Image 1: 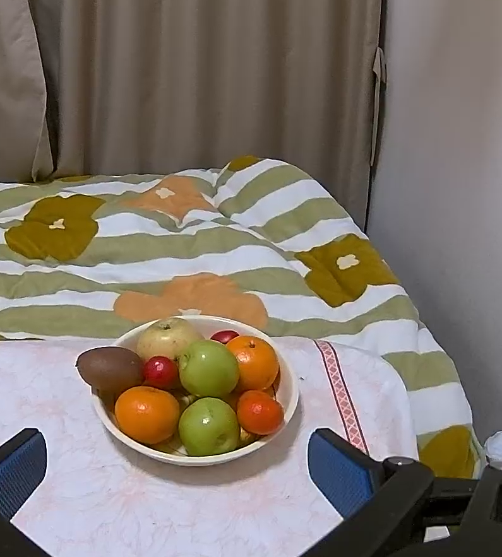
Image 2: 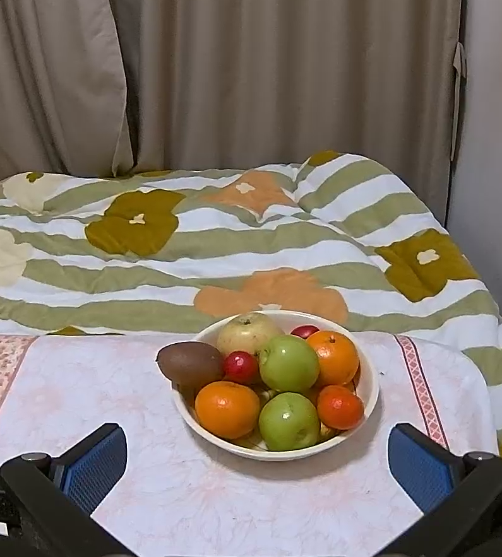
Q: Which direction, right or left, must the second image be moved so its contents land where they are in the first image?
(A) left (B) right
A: (A) left
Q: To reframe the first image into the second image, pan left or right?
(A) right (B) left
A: (B) left
